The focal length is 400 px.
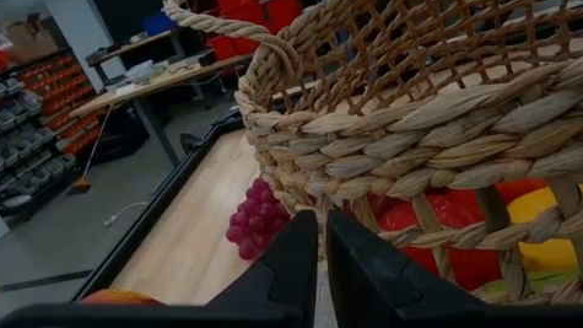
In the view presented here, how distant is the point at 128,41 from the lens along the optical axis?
504.5 cm

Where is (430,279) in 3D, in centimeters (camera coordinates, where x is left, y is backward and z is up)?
(-2.4, -6.8, -2.0)

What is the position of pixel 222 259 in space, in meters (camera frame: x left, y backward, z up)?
(0.073, -0.425, -0.102)

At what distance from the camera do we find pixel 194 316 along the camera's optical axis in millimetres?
33

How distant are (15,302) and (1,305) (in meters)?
0.134

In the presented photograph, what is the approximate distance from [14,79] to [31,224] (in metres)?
1.542

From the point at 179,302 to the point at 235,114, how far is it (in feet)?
1.751

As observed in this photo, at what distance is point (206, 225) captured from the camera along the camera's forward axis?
0.506 meters

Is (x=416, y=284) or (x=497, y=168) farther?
(x=497, y=168)

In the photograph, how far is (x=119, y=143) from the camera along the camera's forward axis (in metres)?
4.456

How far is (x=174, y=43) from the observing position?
15.695 feet

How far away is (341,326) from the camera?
3.54 inches

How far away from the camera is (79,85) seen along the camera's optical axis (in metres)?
4.882

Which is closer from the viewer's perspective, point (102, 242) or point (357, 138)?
point (357, 138)

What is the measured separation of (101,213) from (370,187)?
354.1cm

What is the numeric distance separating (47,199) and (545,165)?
14.910ft

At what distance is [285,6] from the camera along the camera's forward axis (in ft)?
7.233

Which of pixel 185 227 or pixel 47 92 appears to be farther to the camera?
pixel 47 92

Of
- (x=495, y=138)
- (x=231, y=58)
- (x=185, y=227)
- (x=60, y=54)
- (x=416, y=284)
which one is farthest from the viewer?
(x=60, y=54)

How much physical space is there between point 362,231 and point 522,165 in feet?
0.207

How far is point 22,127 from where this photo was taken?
4008 mm

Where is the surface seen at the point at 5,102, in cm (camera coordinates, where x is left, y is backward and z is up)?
(282.0, -387.7, 60.5)

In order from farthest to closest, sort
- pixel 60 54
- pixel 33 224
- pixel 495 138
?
pixel 60 54
pixel 33 224
pixel 495 138
